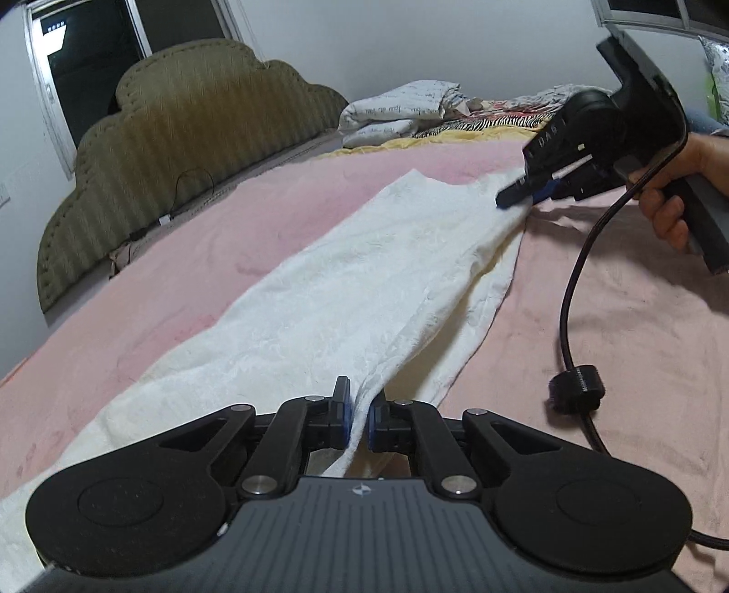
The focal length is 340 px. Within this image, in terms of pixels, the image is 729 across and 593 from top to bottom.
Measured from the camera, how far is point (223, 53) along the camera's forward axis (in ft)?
4.070

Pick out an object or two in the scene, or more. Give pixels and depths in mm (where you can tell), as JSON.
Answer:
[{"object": "yellow blanket", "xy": [438, 139]}, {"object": "black cable", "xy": [564, 319]}, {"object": "pink bed", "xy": [615, 319], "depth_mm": 153}, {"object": "olive padded headboard", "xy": [182, 151], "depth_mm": 1248}]

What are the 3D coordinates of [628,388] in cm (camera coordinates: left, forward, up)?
(-12.3, 12.0, -3.9)

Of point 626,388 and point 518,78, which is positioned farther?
point 518,78

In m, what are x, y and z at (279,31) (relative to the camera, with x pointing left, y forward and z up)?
(0.472, 1.399, 1.532)

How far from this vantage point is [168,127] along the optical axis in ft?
3.825

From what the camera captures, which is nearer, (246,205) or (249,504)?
(249,504)

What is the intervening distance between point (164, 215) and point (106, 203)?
0.920 feet

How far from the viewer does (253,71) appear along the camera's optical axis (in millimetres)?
1385

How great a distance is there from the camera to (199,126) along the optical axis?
1.271 metres

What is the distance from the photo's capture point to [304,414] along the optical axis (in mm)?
96

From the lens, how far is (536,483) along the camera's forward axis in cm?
5.6

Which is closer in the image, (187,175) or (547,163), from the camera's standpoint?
(547,163)

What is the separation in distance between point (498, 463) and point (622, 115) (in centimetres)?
23.5

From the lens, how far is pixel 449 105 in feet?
2.963

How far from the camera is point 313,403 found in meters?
0.105

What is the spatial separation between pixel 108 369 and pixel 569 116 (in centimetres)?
47.4

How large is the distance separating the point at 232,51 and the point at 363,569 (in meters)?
1.930
